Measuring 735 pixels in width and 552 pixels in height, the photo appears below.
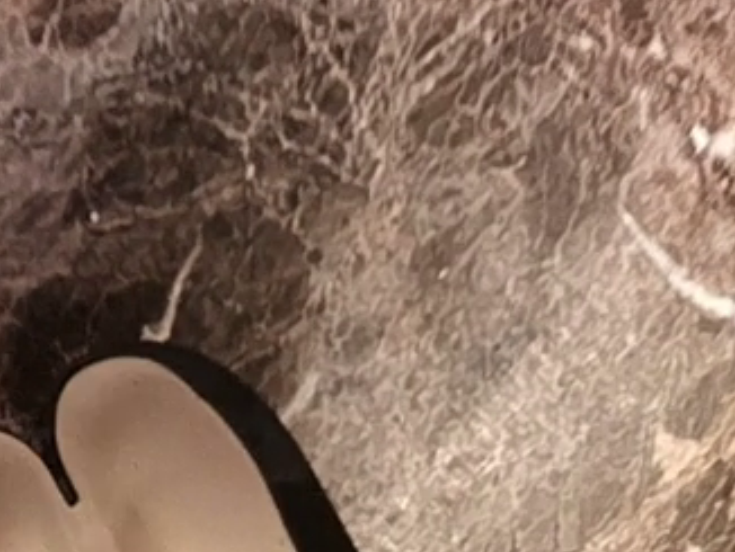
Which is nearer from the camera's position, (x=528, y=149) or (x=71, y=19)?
(x=71, y=19)

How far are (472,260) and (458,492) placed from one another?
0.05 meters

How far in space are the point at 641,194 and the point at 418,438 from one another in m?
0.08

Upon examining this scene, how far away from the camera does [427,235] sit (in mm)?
165

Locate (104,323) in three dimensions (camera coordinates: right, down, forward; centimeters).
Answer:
(-5.3, 1.0, 14.9)

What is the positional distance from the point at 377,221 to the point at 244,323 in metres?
0.04

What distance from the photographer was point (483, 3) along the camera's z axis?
6.56 inches

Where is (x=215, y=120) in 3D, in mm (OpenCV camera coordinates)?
(-31, -32, 153)

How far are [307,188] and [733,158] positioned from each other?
0.11 metres

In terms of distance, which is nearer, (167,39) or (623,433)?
(167,39)

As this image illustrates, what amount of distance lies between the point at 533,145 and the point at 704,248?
0.05m

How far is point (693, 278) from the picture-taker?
0.595 feet

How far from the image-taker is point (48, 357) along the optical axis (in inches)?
5.77

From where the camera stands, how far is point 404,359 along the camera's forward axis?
16.4cm

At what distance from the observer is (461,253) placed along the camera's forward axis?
167mm

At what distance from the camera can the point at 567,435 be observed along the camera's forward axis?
6.85 inches

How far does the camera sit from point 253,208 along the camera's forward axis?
15.6cm

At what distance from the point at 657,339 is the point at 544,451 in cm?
3.9

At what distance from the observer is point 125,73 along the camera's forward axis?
0.15m

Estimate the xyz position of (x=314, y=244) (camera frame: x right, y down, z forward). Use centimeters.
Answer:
(-1.1, -0.6, 15.9)
